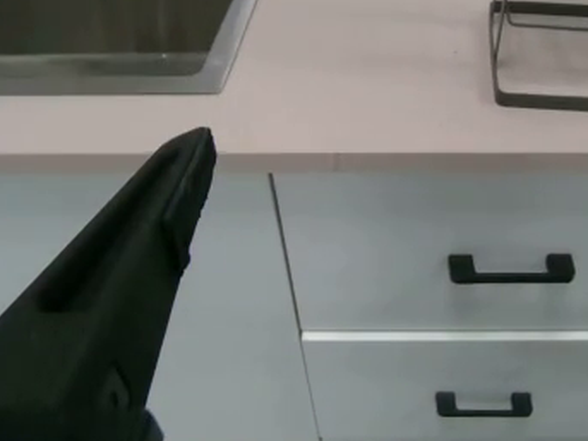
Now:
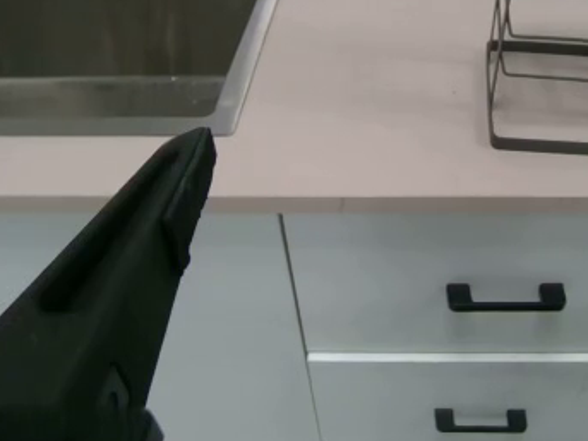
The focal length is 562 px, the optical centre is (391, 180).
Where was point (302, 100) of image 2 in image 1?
[295, 60]
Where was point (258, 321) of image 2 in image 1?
[249, 296]
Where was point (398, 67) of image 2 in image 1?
[397, 28]
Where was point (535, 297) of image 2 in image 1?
[542, 268]
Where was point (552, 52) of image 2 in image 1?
[558, 13]
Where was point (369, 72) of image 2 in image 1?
[366, 33]
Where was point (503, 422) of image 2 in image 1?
[507, 407]
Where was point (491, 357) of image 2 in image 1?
[495, 335]
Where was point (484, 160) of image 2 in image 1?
[488, 117]
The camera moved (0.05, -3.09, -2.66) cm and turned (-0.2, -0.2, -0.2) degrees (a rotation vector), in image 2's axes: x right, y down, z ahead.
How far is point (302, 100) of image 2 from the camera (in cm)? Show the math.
In image 1: (295, 60)
Lens distortion: small
Without the rotation = (295, 60) rotated by (0.2, 0.2, 0.2) degrees = (297, 58)
Parallax in y = 58 − 100 = -42 px
Pixels from centre = 58 − 180 = -122 px
Depth = (focal length × move down − pixels from centre × move ahead) / parallax = (562 × (-3.09) − (-122) × (-2.66)) / (-42) = (-1736.58 − 324.52) / (-42) = -2061.1 / (-42) = 49.1 cm
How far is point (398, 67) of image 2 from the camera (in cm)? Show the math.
In image 1: (397, 28)
Lens distortion: small
Without the rotation = (397, 28) rotated by (0.2, 0.2, 0.2) degrees = (400, 26)
Parallax in y = 26 − 67 = -41 px
Pixels from centre = 26 − 180 = -154 px
Depth = (focal length × move down − pixels from centre × move ahead) / parallax = (562 × (-3.09) − (-154) × (-2.66)) / (-41) = (-1736.58 − 409.64) / (-41) = -2146.22 / (-41) = 52.3 cm
